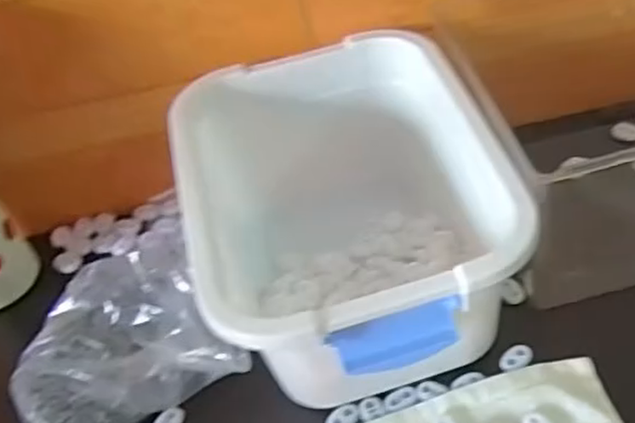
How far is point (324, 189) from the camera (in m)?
0.40
